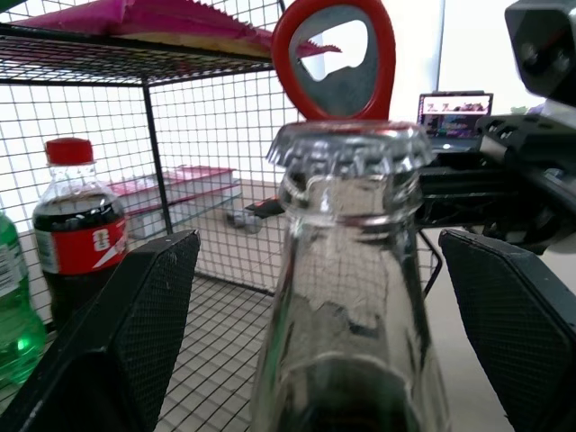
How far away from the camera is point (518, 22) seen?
5.26 inches

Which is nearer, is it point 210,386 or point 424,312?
point 424,312

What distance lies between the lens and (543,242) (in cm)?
15.1

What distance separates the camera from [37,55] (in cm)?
16.8

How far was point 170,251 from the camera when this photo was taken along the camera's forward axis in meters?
0.079

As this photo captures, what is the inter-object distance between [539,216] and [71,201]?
0.919ft

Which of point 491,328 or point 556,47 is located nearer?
point 491,328

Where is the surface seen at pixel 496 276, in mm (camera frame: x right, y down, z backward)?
(44, 13, -74)

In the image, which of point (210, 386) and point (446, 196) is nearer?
point (446, 196)

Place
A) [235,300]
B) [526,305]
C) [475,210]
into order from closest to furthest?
[526,305], [475,210], [235,300]

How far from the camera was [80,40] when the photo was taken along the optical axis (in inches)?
5.47

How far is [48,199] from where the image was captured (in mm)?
250

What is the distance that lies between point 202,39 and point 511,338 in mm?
169

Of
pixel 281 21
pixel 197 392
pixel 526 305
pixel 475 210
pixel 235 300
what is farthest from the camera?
pixel 235 300

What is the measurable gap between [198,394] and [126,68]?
22.6cm

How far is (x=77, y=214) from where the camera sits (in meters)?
0.254

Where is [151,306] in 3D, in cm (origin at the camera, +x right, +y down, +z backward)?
(-2.6, 1.7, -6.6)

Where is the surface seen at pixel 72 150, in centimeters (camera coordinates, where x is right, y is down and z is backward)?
(-14.8, -4.6, -24.1)

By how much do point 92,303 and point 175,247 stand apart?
23mm

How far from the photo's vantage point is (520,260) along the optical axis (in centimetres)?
7.2

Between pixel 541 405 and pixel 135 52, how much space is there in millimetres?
201

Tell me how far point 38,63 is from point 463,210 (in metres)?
0.228

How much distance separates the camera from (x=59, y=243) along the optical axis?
25.5cm
